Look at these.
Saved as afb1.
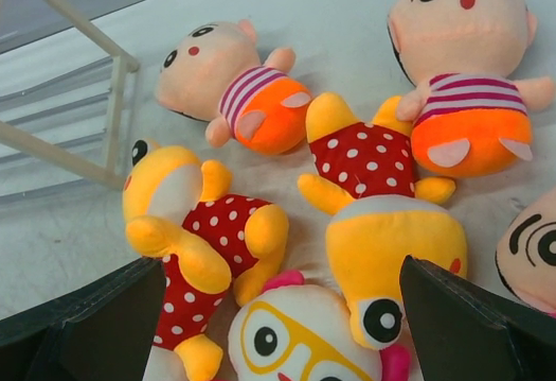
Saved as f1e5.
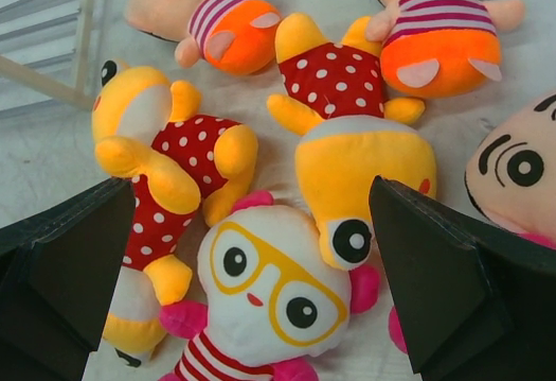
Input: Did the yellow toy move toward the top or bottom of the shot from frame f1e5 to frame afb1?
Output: Bottom.
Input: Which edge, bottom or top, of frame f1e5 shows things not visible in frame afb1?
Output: Bottom.
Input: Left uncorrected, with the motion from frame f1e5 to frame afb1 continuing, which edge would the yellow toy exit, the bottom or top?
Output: Bottom.
